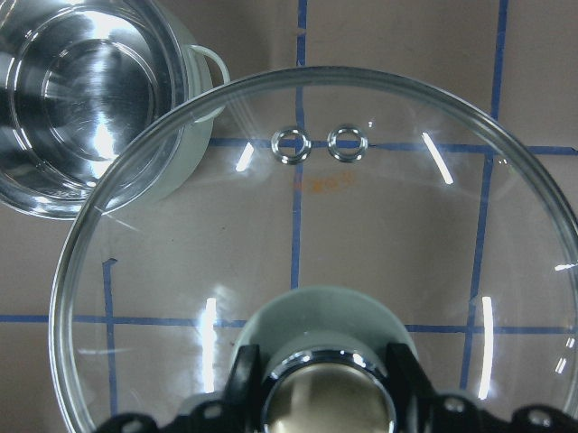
**Question:** Report the depth value at the spot at pixel [22, 164]. (in m)
**Answer:** I'd estimate 0.442 m.

**Question:** What's the depth to the spot at pixel [193, 389] (m)?
**Answer:** About 0.567 m.

**Question:** For this image, determine the depth of the lid @ [298, 225]. (in m)
**Answer:** 0.531 m from the camera.

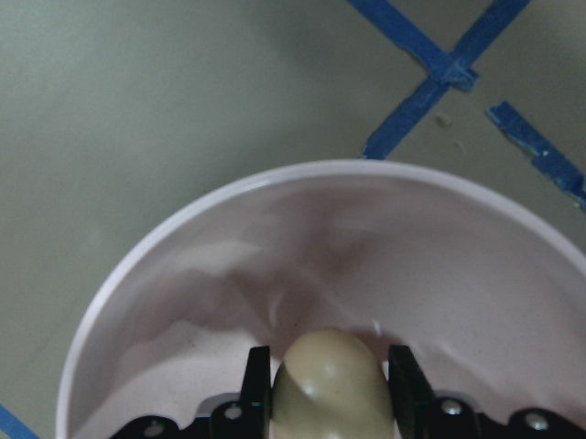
**Question:** Report the depth value at the light-brown egg @ [331, 389]. (in m)
**Answer:** I'd estimate 0.132 m.

**Question:** What's the depth to the spot at pixel [295, 234] (m)?
**Answer:** About 0.153 m.

**Question:** For this image, determine the depth of the spot at pixel [226, 148]. (in m)
**Answer:** 0.170 m from the camera.

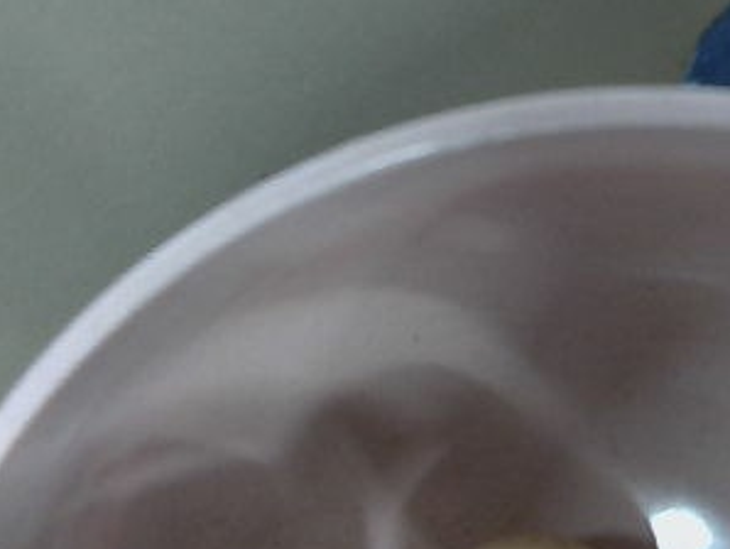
**Question:** Report the depth value at the spot at pixel [503, 106]. (in m)
**Answer:** I'd estimate 0.166 m.

**Question:** What's the depth to the spot at pixel [579, 373] (m)?
**Answer:** About 0.158 m.

**Question:** For this image, determine the depth of the spot at pixel [420, 368]. (in m)
**Answer:** 0.155 m from the camera.

